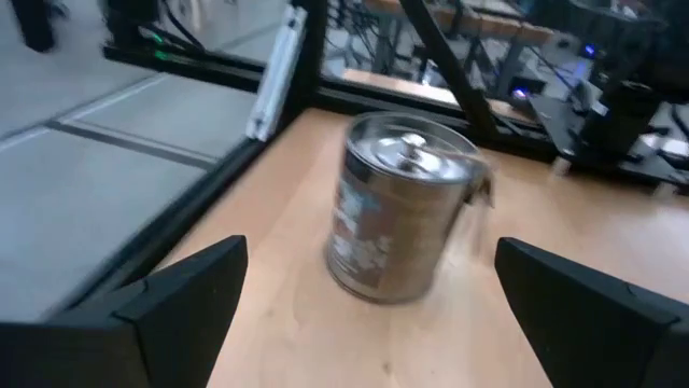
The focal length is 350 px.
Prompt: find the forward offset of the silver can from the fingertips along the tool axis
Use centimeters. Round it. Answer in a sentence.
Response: Along the gripper's pointing direction, the silver can lies ahead of the fingertips by 6 centimetres.

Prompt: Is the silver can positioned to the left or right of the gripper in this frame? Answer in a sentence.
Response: Measured against the claw, the silver can lies right.

